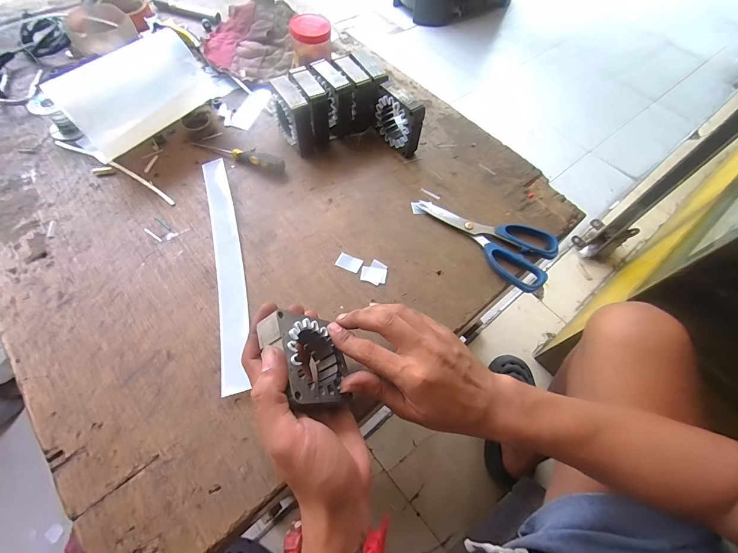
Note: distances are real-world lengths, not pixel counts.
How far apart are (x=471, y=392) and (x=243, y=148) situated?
438mm

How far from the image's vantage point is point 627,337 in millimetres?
363

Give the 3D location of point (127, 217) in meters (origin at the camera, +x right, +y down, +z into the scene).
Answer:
(-0.296, -0.073, 0.411)

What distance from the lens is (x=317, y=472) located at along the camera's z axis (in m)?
0.209

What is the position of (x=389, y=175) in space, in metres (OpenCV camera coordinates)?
(0.028, -0.141, 0.465)

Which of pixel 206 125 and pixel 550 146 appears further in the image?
pixel 550 146

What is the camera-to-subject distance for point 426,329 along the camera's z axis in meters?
0.284

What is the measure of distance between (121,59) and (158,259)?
305mm

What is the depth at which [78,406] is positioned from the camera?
0.311 metres

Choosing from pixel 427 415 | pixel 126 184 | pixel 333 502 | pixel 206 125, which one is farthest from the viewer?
pixel 206 125

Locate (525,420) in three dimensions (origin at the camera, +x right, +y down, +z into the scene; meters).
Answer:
(0.133, 0.123, 0.284)

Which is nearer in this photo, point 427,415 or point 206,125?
point 427,415

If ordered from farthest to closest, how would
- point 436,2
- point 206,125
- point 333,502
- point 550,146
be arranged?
point 436,2 > point 550,146 > point 206,125 > point 333,502

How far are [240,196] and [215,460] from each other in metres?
0.305

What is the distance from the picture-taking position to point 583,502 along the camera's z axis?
0.383 metres

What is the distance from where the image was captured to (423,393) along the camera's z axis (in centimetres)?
26.0

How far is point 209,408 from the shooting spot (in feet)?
1.041

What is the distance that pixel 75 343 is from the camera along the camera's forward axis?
0.338 m

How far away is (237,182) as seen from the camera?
0.449 meters

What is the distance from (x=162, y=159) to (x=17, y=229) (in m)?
0.180

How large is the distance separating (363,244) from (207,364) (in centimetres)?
21.5

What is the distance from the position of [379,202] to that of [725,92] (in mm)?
2444

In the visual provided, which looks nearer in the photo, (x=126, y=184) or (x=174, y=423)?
(x=174, y=423)
